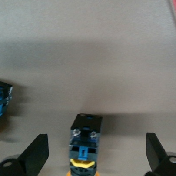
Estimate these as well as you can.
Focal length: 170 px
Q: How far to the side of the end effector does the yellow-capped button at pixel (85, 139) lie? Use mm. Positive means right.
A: -13
